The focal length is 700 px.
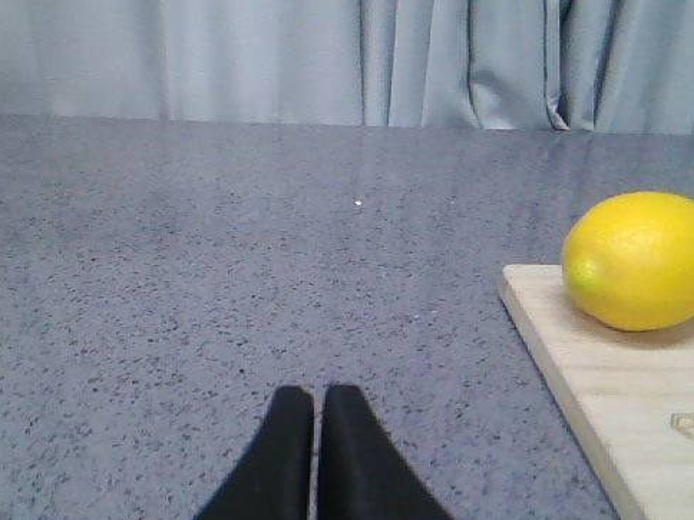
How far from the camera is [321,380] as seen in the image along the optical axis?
334 mm

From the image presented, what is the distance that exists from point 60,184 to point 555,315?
0.377 m

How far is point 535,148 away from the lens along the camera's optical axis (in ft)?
2.187

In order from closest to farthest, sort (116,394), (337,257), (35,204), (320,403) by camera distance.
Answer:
(320,403) < (116,394) < (337,257) < (35,204)

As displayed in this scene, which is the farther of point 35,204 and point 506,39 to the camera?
point 506,39

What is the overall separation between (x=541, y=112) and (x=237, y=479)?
68.2 cm

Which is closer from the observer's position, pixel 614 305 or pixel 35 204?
pixel 614 305

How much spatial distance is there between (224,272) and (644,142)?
46.8 cm

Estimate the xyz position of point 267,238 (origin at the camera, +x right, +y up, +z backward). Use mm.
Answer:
(-53, 14, -467)

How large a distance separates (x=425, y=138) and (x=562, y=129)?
0.149 metres

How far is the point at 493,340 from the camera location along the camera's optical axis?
373mm

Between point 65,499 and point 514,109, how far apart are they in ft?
1.897

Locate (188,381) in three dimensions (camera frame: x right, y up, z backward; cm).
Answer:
(-7.3, -5.6, -32.7)

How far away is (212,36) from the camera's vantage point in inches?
26.32

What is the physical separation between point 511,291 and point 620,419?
108 millimetres

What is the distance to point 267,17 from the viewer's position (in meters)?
0.658

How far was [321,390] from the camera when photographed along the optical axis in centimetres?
32.7

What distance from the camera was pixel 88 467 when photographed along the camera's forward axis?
277mm

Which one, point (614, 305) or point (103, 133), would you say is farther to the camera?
point (103, 133)

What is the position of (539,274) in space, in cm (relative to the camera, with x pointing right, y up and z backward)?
(10.7, -0.8, -39.8)

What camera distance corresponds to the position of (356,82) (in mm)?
694

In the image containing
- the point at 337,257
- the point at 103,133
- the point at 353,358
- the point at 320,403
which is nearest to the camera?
the point at 320,403

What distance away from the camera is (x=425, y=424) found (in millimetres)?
310
